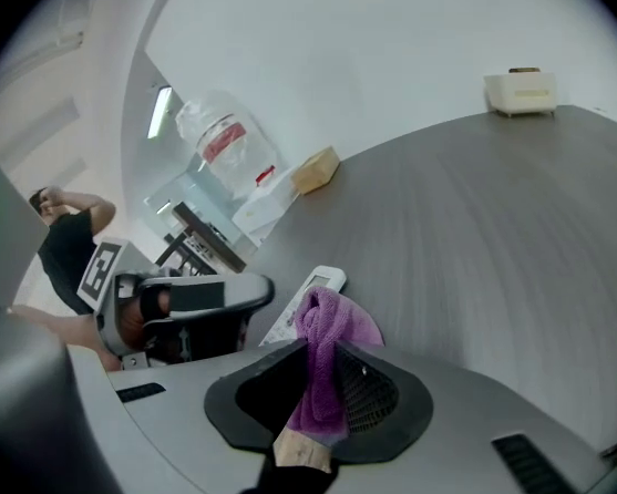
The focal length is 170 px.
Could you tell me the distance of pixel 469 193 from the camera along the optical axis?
16.4cm

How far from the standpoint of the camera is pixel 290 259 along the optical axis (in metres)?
0.309

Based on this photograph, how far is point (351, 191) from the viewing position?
379 mm

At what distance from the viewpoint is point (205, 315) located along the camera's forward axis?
94mm

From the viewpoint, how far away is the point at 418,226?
18.4 cm

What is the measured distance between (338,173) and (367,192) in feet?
0.890

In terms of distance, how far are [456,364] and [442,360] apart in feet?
0.036

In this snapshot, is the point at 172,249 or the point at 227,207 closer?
the point at 172,249

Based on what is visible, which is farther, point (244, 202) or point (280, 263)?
point (244, 202)

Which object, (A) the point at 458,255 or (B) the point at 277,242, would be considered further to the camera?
(B) the point at 277,242

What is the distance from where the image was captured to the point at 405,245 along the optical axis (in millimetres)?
176

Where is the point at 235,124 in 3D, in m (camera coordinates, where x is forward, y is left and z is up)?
(0.531, 0.278, 0.460)

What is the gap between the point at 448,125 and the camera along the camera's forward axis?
0.367 m

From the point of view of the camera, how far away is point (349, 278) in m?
0.192

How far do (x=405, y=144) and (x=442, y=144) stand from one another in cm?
13.8

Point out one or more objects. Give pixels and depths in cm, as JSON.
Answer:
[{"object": "small purple fleecy cloth", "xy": [332, 323], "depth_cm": 10.4}]

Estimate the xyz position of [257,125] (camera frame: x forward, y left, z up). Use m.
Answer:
(0.667, 0.239, 0.557)

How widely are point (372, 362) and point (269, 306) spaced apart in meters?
0.205
